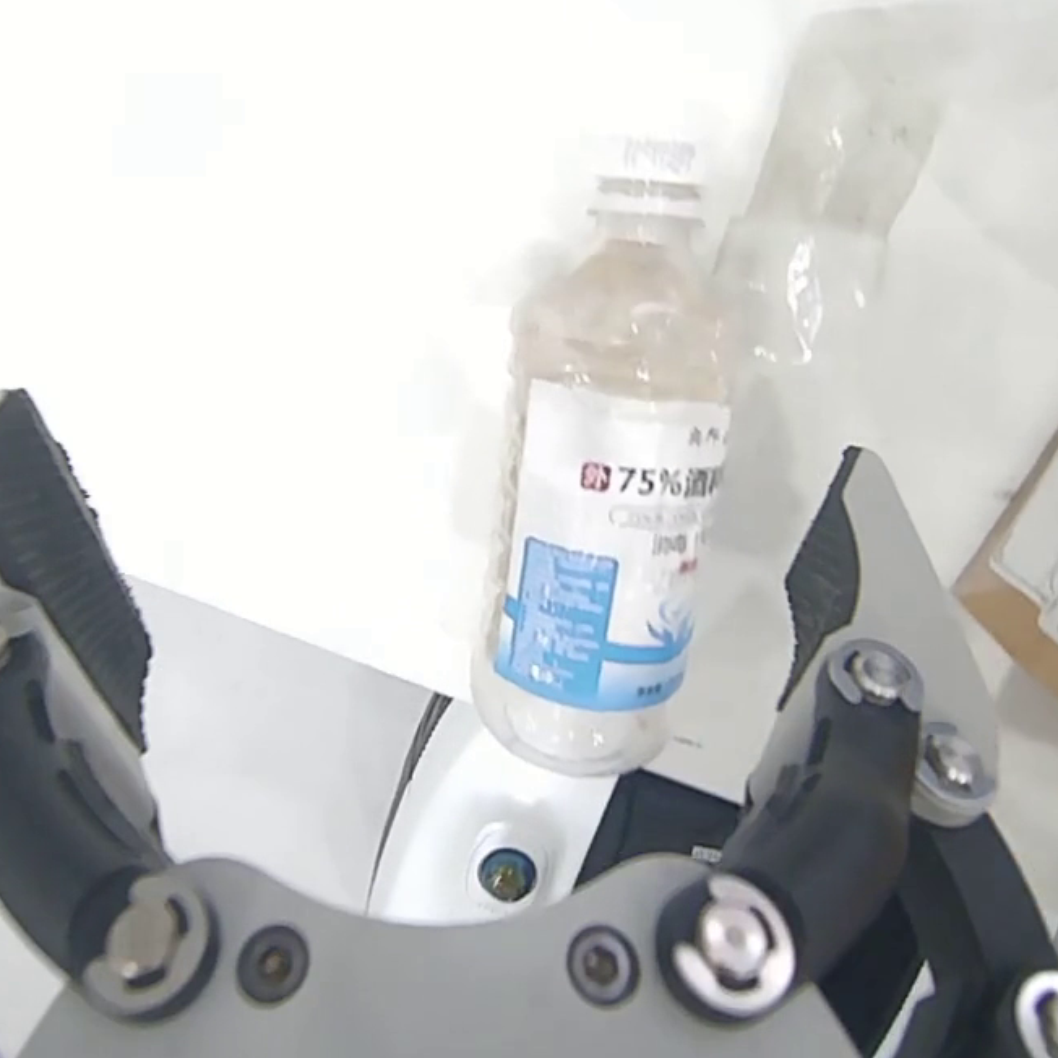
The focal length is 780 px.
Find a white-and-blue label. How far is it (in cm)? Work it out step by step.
Location: (615, 479)
Endpoints: (513, 536), (696, 562)
Span in pixels = √((696 − 513)² + (562 − 536)²) = 185 px
True span ≈ 5.0 cm
Depth = focal length × true span / span in pixels = 780 × 5.0 / 185 = 21.1 cm
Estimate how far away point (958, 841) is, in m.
0.080
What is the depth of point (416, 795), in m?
0.706
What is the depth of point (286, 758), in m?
1.046
